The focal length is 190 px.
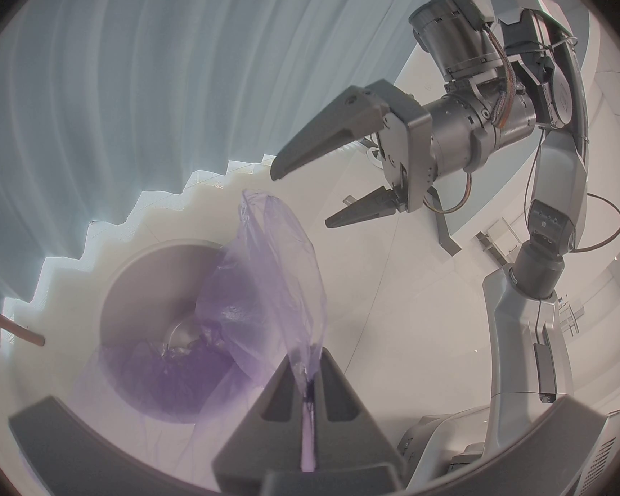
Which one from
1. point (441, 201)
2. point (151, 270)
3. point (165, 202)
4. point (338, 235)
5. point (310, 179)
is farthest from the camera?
point (441, 201)

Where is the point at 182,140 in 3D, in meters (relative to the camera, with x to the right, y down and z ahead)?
(-0.356, -0.306, 0.414)

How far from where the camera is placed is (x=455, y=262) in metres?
1.08

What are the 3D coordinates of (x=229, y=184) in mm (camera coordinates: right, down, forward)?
(-321, -256, 693)

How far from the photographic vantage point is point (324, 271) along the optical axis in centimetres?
59.9

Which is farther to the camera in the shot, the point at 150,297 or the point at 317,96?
the point at 317,96

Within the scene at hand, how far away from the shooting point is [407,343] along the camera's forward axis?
1.788 ft

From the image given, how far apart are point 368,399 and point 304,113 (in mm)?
1173

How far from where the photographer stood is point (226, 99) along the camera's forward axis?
45.5cm

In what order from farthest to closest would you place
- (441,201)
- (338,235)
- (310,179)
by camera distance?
(441,201), (310,179), (338,235)

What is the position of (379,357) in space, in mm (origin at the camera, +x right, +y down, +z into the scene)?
(207, 321, 479)

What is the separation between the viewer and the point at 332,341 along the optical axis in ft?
1.51

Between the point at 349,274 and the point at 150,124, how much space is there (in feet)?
2.45

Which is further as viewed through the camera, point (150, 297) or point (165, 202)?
point (165, 202)

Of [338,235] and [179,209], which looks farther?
[338,235]

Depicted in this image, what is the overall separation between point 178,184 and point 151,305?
44.5 cm

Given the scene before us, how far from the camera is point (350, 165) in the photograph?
129.9cm

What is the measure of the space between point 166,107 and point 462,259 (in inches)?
70.43

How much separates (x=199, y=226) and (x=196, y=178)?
26.0cm

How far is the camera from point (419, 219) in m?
1.20

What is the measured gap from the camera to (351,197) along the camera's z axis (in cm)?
97.1

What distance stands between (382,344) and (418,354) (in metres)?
0.17

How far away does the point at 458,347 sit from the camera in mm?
622
